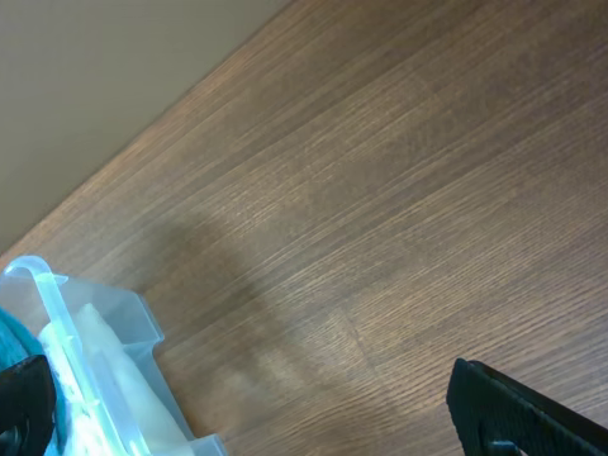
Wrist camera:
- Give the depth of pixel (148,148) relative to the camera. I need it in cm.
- Close to 45.3 cm.
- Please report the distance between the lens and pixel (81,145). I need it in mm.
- Maybe 425 mm.
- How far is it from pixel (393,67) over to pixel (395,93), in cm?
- That's roughly 2.6 cm.
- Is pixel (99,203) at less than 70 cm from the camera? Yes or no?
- yes
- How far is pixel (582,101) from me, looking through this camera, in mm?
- Pixel (582,101) sits about 338 mm away.
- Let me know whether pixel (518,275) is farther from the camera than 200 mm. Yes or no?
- yes
